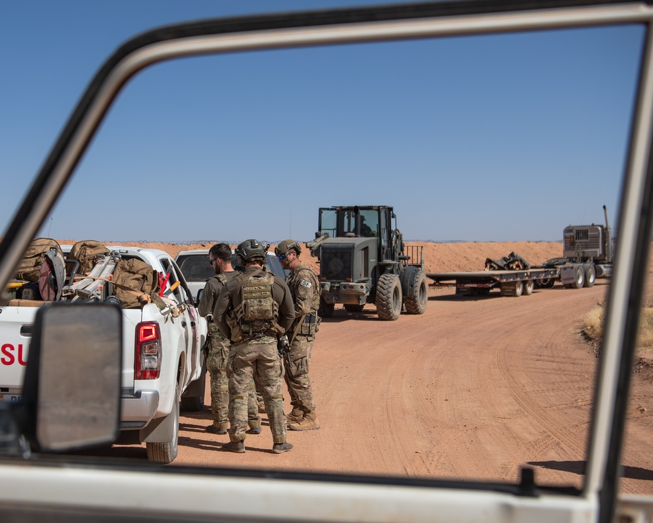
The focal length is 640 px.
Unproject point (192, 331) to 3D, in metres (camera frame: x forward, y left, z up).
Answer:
(6.76, 1.41, -0.73)

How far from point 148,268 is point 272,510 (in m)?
4.29

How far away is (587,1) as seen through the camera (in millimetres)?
1369

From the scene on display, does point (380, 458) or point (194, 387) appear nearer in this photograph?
point (380, 458)

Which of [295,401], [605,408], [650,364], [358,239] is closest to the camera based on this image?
[605,408]

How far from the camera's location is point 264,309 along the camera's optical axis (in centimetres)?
585

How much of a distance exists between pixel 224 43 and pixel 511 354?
1090 centimetres

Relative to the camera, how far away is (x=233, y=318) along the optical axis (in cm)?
605

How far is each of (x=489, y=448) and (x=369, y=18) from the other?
5340 mm

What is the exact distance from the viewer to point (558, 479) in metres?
5.11

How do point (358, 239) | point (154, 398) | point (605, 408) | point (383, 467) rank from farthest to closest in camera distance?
1. point (358, 239)
2. point (383, 467)
3. point (154, 398)
4. point (605, 408)

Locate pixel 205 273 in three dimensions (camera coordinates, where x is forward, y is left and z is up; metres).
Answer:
(10.35, 1.96, -0.20)

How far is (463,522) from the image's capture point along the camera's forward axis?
4.47ft

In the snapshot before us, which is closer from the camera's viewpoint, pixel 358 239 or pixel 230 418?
pixel 230 418

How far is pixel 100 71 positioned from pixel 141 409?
3.51 metres

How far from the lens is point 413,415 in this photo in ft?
24.1

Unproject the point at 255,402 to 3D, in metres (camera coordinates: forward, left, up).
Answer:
(6.87, 0.76, -1.51)

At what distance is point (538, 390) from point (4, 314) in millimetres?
6732

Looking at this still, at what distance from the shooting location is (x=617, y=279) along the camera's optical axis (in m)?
1.38

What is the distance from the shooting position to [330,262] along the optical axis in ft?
52.6

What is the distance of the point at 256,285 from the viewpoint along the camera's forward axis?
5887 mm

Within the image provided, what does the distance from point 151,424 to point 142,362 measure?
72cm
